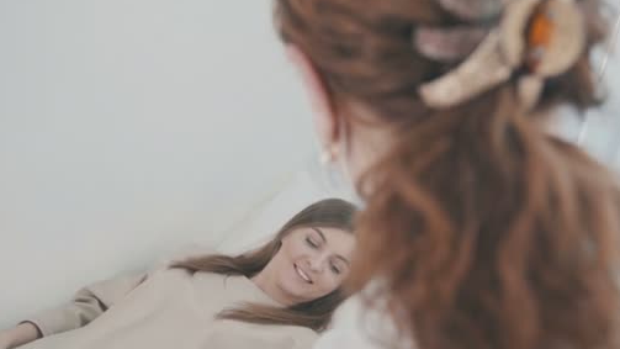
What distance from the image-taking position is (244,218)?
1.55m

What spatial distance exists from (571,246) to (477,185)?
0.08 metres

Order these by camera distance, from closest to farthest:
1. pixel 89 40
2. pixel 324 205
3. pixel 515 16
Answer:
pixel 515 16 < pixel 89 40 < pixel 324 205

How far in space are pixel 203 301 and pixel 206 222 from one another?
1.25 ft

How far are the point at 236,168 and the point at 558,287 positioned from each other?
3.62 ft

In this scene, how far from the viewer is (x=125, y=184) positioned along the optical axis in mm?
1245

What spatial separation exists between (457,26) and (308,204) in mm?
980

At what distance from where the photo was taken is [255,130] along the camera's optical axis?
1.47 meters

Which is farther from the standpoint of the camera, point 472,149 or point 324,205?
point 324,205

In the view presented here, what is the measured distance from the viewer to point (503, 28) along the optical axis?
438 millimetres

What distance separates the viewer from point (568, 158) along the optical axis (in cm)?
46

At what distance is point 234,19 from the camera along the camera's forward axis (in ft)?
4.24

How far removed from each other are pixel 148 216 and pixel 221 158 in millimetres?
225

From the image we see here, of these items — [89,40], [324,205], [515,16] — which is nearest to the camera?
[515,16]

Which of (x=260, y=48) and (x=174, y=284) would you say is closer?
(x=174, y=284)

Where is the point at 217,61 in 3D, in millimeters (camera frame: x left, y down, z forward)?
(206, -253, 1299)

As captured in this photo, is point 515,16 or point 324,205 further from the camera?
point 324,205

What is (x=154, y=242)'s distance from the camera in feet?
4.48

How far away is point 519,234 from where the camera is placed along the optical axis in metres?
0.42

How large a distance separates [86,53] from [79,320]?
0.51 m

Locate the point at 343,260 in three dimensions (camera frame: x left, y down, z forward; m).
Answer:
(-0.07, 0.17, 1.15)

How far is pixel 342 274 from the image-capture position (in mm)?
1149

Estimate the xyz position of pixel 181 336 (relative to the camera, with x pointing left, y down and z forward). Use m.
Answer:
(0.23, 0.29, 1.04)
